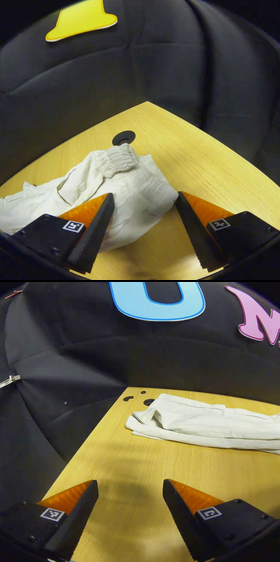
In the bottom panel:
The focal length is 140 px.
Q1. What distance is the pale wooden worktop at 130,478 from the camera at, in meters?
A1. 0.272 meters

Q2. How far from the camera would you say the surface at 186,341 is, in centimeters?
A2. 35.6 centimeters

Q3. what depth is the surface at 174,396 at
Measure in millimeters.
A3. 533 millimeters

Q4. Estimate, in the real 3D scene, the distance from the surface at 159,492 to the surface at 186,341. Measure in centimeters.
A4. 49.1 centimeters

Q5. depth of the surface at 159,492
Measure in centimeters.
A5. 24.1 centimeters

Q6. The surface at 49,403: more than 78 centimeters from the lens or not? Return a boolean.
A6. false

